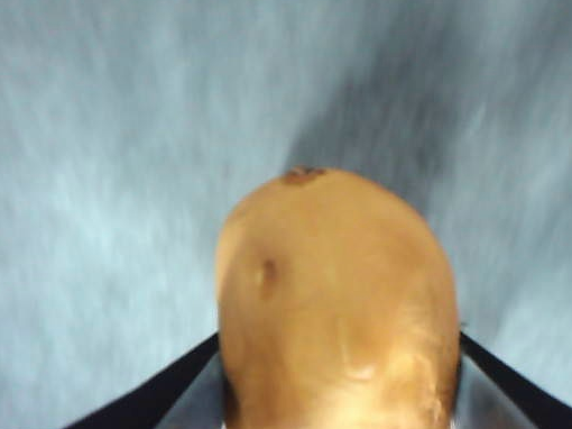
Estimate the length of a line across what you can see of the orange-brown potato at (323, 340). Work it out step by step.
Physical size ≈ 5.0 cm
Endpoints: (221, 343), (458, 338)
Size in pixels = √((458 - 221)² + (343 - 338)²) = 237 px
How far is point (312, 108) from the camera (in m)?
0.140
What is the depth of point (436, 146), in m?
0.139
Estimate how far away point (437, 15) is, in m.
0.126
